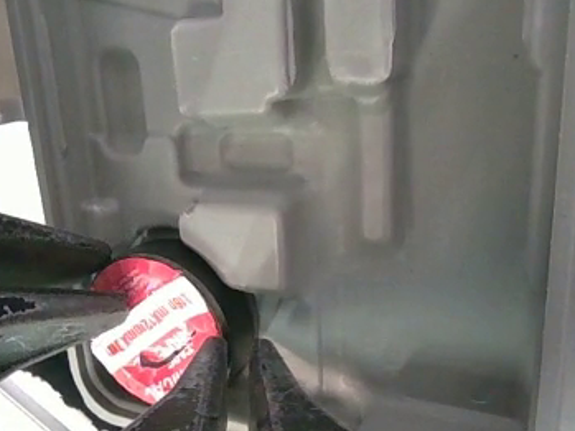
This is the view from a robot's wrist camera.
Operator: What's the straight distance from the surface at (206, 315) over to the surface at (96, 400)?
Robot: 5.0 cm
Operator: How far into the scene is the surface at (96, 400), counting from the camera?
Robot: 17.2 cm
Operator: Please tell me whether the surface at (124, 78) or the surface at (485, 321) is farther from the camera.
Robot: The surface at (124, 78)
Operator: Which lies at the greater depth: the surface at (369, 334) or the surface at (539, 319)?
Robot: The surface at (369, 334)
